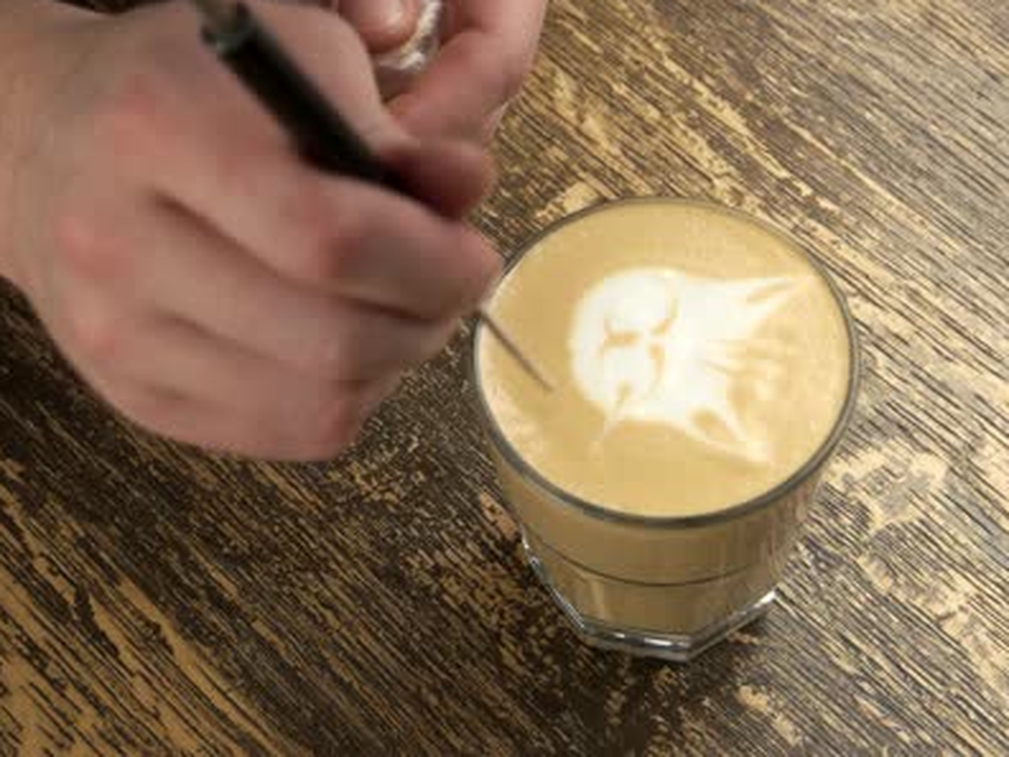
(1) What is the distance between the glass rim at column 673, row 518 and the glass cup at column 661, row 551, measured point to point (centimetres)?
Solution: 1.5 cm
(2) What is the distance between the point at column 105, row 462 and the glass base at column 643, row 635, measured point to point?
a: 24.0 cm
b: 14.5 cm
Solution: b
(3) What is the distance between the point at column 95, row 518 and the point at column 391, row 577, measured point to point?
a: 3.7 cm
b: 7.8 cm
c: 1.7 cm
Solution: b
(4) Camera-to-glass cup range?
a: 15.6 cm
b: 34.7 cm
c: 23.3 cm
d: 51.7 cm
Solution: d
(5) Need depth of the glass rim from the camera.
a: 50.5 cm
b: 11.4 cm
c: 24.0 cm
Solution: a
